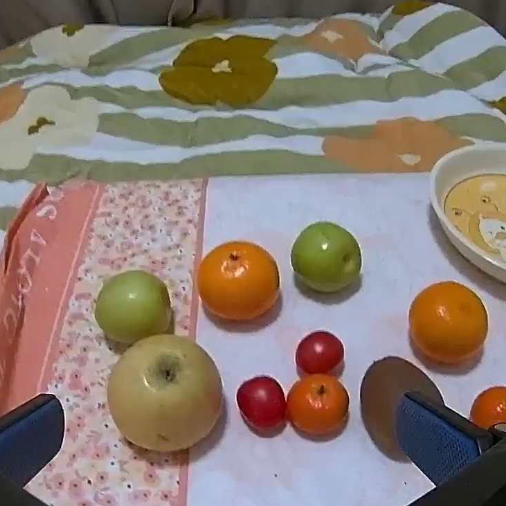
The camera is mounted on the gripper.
### Suppose the frame were flipped horizontally; would the green apple @ <324, 251> then be leftward of the large yellow apple @ <166, 385>?
A) no
B) yes
B

### In a left-right flipped copy of this picture, which side would the large yellow apple @ <166, 385> be on relative to the green apple @ <324, 251>, right or left?
A) left
B) right
B

